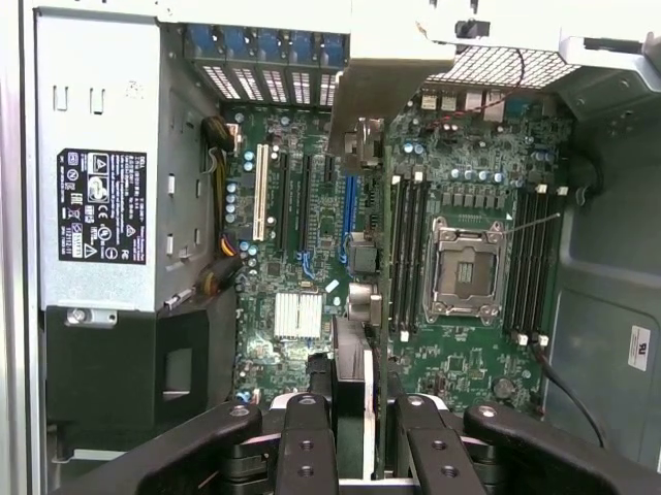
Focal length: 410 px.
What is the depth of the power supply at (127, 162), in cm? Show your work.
Physical size ≈ 16.1 cm
Edge pixels: (127, 25), (127, 309)
Size in pixels = 309 − 25 = 284 px
Distance from the camera = focal length × physical size / size in pixels = 410 × 16.1 / 284 = 23.2 cm
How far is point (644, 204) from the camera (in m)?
0.291
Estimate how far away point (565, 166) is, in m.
0.384
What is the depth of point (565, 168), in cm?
38.4
